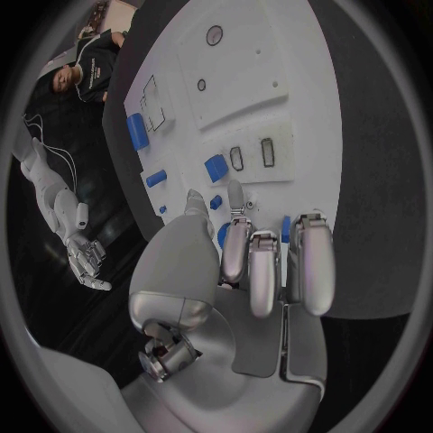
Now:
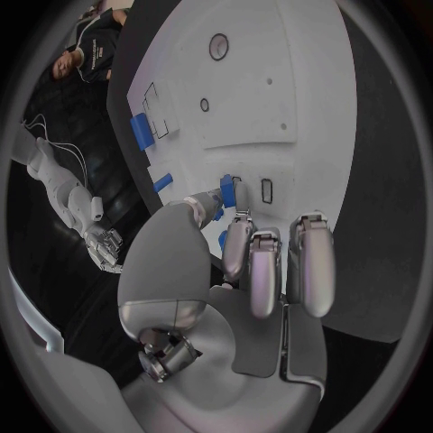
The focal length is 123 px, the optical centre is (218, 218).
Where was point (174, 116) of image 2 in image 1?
[171, 107]
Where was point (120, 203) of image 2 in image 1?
[111, 227]
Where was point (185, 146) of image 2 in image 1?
[180, 135]
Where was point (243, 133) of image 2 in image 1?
[238, 99]
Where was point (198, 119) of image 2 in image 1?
[195, 100]
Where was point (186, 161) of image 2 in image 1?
[181, 152]
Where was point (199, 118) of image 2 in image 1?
[196, 98]
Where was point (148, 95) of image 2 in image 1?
[147, 90]
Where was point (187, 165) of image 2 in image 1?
[181, 156]
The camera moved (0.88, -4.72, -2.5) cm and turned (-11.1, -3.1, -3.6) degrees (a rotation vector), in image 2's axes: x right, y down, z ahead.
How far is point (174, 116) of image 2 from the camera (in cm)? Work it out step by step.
Same point in image 1: (171, 107)
Lens distortion: too large to triangulate
Depth: about 14.8 cm
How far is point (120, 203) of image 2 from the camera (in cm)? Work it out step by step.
Same point in image 1: (111, 227)
Lens distortion: too large to triangulate
Depth: about 83.1 cm
